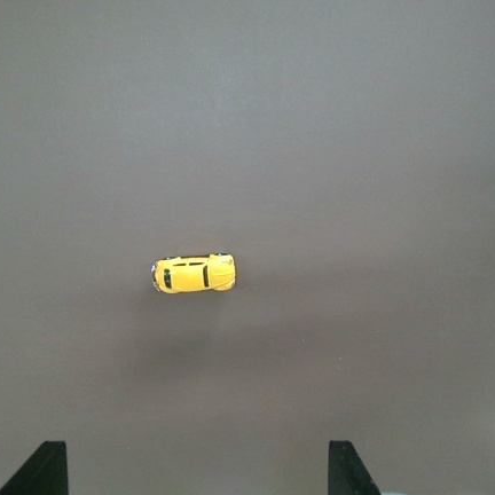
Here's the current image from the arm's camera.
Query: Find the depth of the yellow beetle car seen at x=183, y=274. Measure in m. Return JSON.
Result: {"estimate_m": 0.573}
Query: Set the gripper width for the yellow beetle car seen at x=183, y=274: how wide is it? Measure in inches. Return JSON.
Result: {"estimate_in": 1.8}
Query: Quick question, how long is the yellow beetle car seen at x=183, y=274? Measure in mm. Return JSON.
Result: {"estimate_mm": 108}
